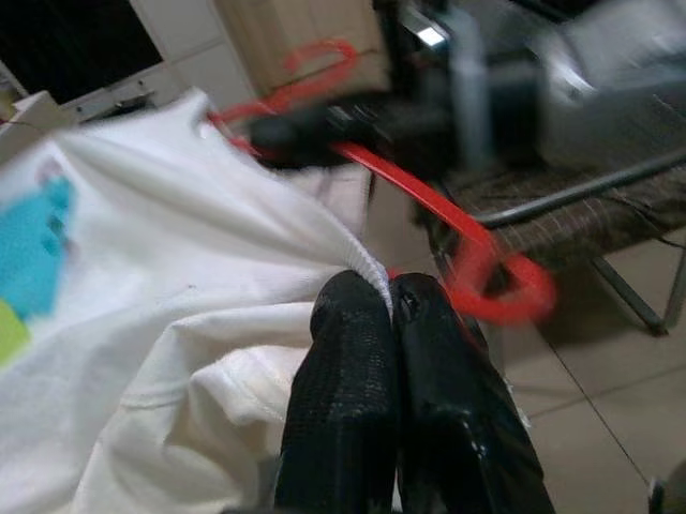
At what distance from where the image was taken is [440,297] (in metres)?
0.08

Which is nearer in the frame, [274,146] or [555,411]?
[274,146]

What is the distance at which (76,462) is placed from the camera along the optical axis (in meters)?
0.15

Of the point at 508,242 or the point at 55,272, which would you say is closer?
the point at 55,272

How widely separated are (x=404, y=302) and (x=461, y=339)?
0.01 m

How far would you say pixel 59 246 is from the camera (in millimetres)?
183

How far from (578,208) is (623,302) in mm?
392

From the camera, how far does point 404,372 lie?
2.61 inches

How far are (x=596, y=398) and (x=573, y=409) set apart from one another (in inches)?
1.95

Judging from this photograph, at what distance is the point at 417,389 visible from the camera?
61 mm

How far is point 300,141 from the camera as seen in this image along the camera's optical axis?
0.608 ft

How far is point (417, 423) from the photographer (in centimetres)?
6.0

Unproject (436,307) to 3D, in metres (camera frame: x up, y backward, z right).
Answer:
(-0.009, -0.076, 0.016)

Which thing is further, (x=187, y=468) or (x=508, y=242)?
(x=508, y=242)

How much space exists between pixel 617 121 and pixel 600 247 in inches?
23.41

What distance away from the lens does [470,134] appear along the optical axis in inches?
7.79

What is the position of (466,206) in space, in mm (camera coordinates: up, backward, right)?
(88, -766, 212)
